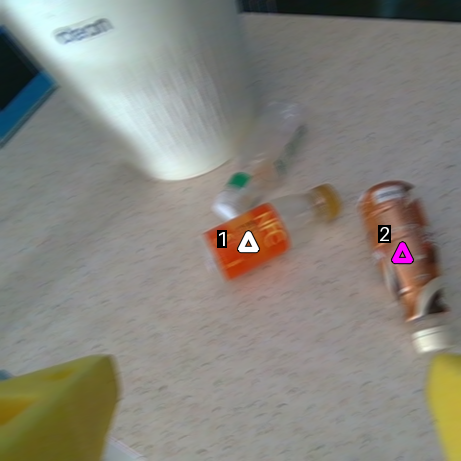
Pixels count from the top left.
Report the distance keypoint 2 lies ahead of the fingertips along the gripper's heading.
Around 0.237 m
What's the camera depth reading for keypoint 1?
Around 0.383 m
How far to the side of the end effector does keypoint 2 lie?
0.124 m to the right
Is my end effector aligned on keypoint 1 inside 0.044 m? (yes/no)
No
